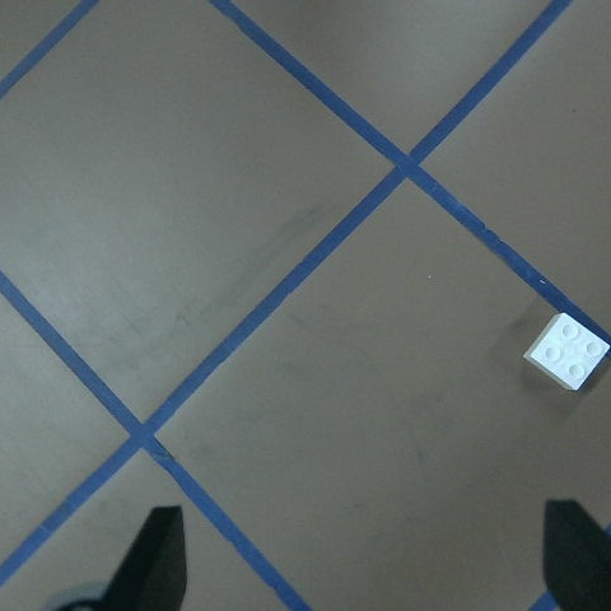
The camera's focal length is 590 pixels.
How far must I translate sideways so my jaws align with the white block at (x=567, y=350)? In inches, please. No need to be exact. 5 to the right
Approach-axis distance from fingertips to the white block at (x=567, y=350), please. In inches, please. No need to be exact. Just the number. 7
